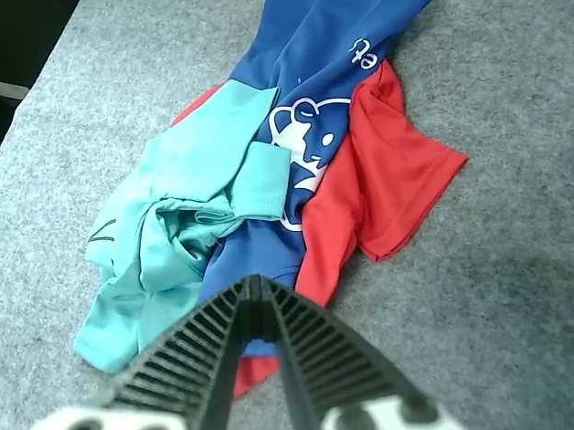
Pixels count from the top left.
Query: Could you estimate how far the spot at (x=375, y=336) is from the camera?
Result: 28.1 cm
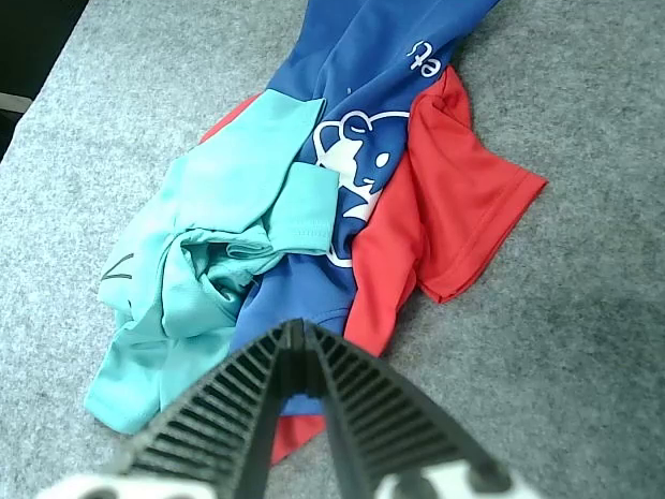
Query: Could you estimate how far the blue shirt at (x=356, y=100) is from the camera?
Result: 31.7 cm
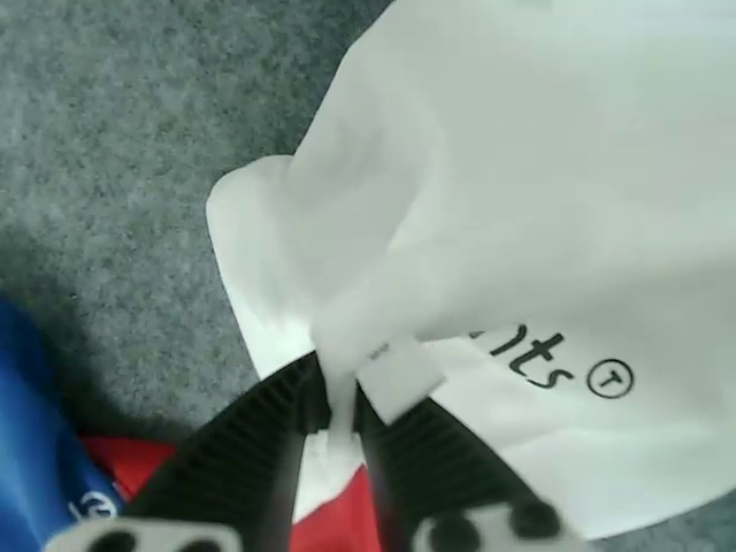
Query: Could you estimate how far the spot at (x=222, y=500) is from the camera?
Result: 8.4 cm
